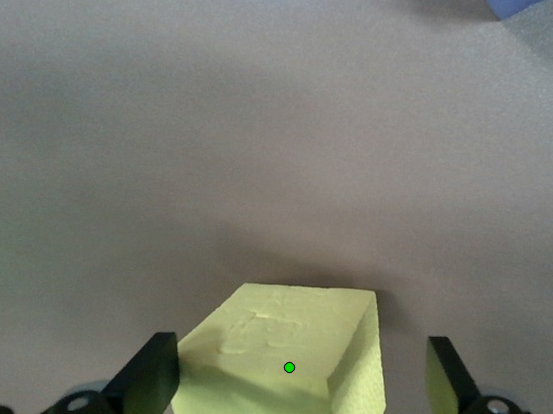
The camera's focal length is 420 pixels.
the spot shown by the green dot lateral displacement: 0.3 centimetres to the left
